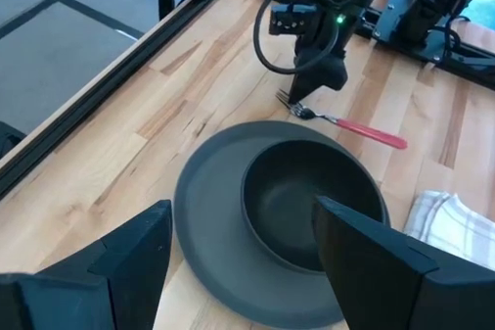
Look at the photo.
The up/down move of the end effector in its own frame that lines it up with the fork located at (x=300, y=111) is 4.4 centimeters down.
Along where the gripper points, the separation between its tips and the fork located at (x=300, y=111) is 38.7 centimeters.
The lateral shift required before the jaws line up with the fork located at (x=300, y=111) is 12.6 centimeters to the right.
